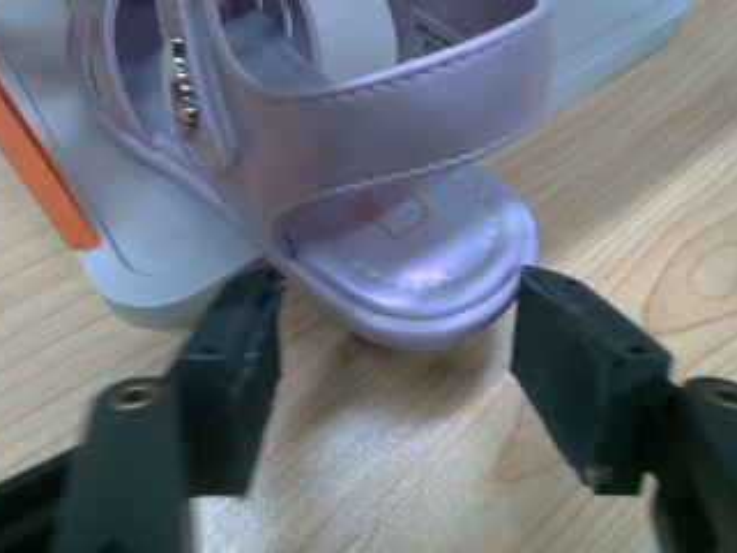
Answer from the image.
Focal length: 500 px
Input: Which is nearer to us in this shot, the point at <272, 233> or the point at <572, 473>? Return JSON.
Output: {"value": "point at <272, 233>"}
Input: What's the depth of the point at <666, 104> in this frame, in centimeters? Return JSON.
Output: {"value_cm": 17.9}
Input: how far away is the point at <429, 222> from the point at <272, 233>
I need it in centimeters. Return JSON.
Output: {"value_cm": 3.0}
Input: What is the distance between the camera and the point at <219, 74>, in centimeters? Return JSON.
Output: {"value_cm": 7.3}
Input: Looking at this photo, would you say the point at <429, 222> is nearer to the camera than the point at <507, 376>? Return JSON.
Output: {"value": true}
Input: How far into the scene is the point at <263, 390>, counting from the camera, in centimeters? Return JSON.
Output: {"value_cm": 8.1}
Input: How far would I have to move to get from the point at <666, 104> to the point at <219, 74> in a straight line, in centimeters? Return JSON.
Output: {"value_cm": 16.8}
